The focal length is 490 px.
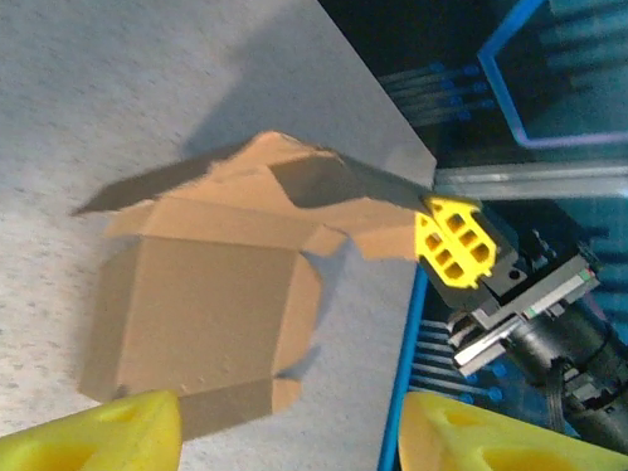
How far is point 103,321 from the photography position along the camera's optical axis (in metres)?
0.363

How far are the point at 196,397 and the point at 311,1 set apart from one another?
450 millimetres

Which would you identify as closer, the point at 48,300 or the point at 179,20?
the point at 48,300

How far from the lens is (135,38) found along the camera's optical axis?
38.1 cm

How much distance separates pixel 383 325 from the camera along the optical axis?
72.2cm

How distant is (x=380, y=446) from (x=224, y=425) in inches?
13.83

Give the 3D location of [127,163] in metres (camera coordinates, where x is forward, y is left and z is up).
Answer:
(0.377, 0.147, 0.057)

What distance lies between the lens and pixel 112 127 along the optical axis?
367mm

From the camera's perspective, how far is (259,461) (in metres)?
0.509

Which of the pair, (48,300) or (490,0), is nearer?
(48,300)

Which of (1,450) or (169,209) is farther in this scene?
(169,209)

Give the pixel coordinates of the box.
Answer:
[208,314]

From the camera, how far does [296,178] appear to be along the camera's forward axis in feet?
0.814

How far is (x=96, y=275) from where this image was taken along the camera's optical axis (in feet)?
1.174

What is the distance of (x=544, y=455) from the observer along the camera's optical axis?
0.071 metres

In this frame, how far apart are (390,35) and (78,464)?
2.046 feet

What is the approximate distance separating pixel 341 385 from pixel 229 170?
45.3 centimetres

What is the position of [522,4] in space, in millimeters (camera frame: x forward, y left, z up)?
(530, -221, 245)
